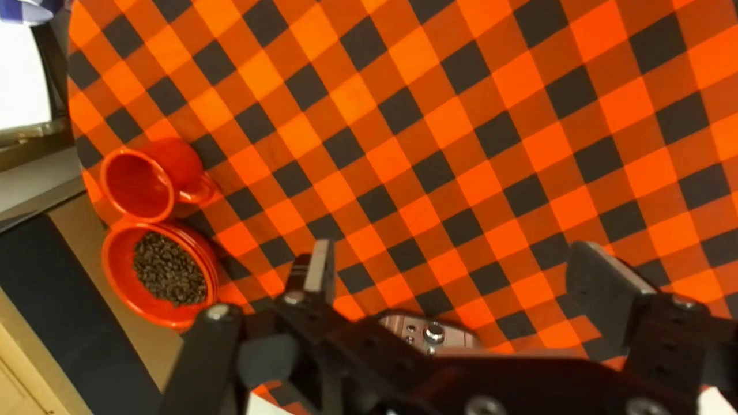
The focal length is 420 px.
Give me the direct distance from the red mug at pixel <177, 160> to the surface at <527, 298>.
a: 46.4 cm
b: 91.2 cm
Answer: a
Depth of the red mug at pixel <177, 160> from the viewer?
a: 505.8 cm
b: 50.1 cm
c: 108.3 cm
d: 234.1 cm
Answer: b
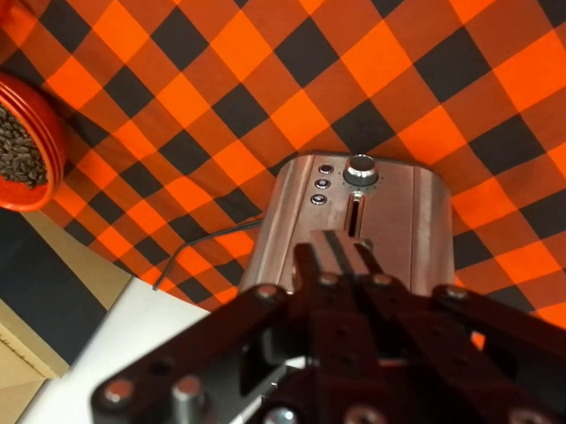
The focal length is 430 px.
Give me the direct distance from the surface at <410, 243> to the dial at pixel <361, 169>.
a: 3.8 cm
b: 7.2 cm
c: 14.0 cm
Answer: b
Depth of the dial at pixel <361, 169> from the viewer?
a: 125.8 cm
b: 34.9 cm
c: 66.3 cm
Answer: b
